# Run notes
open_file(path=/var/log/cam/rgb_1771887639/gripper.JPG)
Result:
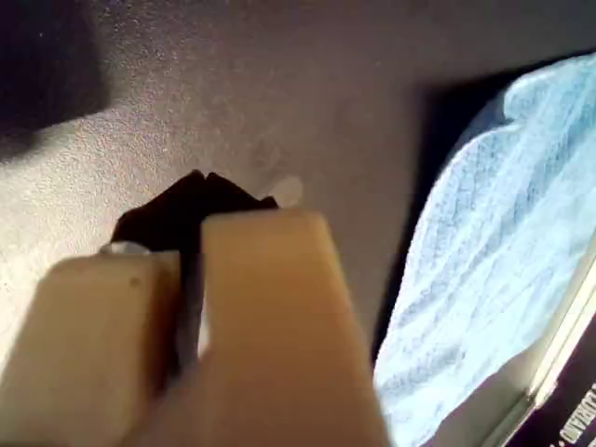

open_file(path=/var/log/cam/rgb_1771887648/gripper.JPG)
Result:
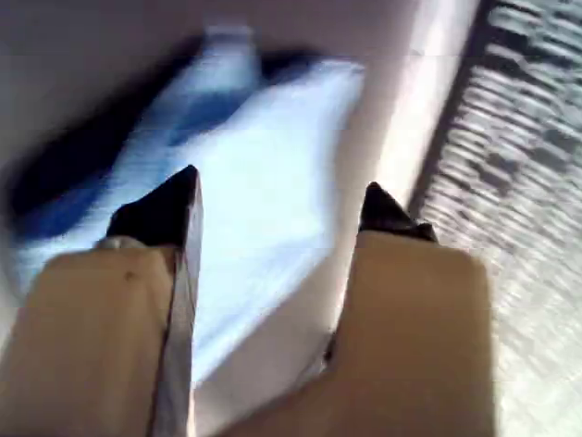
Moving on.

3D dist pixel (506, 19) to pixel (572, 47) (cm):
6.8
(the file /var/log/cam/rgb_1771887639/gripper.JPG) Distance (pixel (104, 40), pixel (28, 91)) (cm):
1.6
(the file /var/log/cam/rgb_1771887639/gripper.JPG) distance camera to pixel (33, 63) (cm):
8.3
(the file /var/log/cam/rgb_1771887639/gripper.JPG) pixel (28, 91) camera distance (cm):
8.5
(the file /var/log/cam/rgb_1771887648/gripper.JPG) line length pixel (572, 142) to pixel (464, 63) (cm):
14.6
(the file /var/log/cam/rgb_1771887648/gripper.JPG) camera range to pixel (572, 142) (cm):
54.4
